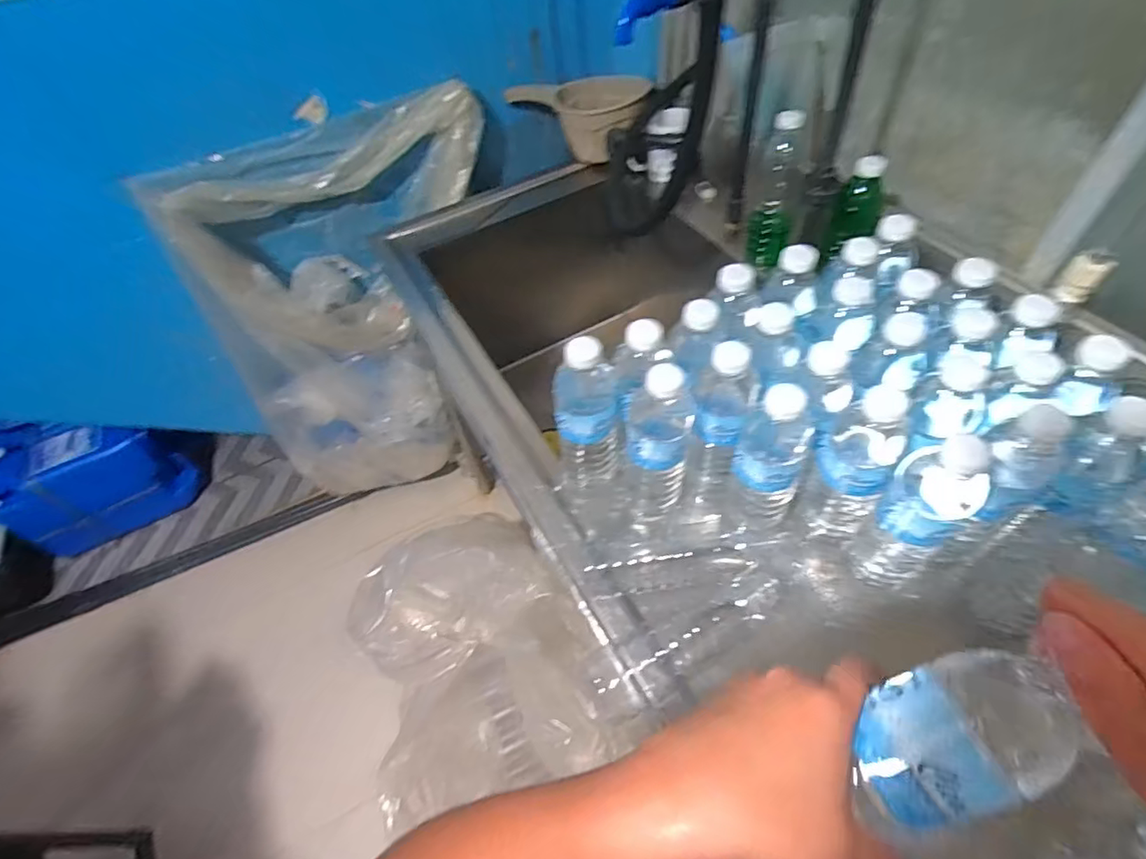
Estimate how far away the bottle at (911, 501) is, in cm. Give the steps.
Edge pixels: (980, 437), (865, 583)
Actual size ≈ 16.7 cm
Apparent size = √((980 − 865)² + (583 − 437)²) = 186 px
Focal length ≈ 550 px
Distance = focal length × actual size ÷ apparent size = 550 × 16.7 ÷ 186 = 49.4 cm
